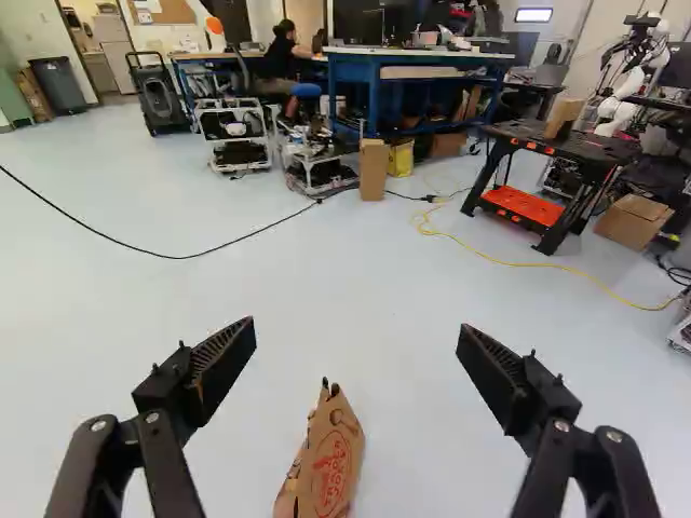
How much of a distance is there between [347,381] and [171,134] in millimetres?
4410

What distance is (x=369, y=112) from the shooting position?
1990 mm

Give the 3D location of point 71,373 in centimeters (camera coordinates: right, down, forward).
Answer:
(-115.4, 42.1, 100.3)

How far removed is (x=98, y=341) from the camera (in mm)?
1120

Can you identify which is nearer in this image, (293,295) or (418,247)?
(293,295)

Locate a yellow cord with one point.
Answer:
(507, 263)

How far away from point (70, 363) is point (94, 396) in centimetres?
24.2

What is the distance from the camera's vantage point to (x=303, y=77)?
9.918 feet

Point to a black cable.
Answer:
(178, 257)

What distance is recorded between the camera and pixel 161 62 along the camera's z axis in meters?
2.872

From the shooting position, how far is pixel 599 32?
3.545 m

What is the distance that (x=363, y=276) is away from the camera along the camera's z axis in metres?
1.455

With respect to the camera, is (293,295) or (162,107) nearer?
(293,295)

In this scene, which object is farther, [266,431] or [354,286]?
[354,286]

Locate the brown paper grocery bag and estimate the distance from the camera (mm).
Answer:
(332, 464), 630 mm

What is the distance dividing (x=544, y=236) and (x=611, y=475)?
1927mm

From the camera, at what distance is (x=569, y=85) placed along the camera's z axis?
4019 millimetres

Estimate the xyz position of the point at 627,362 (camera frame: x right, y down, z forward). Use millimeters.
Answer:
(1171, 394, 1069)

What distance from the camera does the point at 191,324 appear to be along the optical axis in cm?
119.9

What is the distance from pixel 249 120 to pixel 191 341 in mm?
1986
